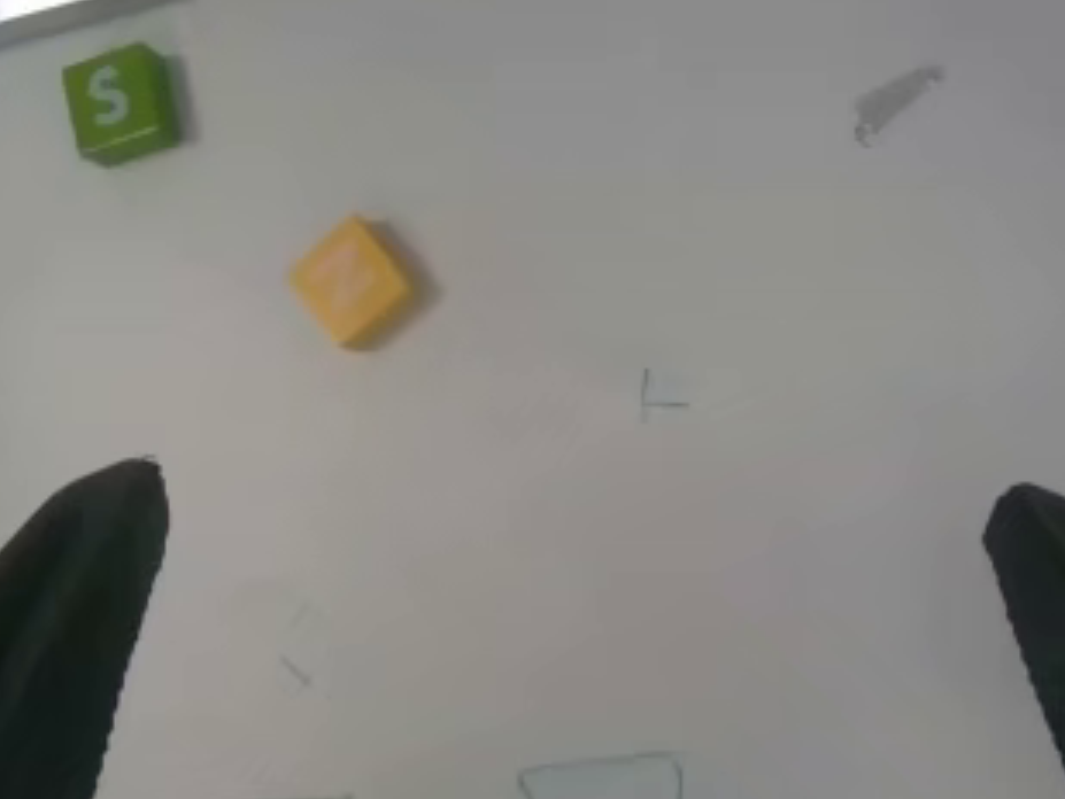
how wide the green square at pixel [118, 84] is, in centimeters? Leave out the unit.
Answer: 3.3
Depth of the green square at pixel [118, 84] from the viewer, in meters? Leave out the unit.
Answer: 0.352
